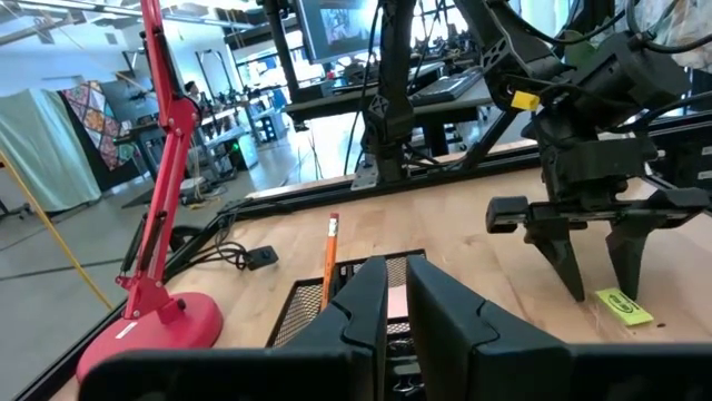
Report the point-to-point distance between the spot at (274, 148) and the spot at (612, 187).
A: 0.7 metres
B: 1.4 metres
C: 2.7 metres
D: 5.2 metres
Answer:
D: 5.2 metres
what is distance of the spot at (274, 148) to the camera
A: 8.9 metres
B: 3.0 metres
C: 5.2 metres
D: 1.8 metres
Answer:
C: 5.2 metres
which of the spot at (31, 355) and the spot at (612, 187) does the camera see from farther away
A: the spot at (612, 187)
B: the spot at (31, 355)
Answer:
B: the spot at (31, 355)
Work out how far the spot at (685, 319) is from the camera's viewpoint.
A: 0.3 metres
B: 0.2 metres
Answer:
A: 0.3 metres
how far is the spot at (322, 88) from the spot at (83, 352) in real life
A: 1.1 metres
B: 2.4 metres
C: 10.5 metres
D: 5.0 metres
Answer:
A: 1.1 metres
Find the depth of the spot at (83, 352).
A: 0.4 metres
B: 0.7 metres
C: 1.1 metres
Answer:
A: 0.4 metres
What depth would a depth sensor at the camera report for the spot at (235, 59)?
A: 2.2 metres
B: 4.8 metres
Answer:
B: 4.8 metres
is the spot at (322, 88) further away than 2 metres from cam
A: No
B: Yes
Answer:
A: No
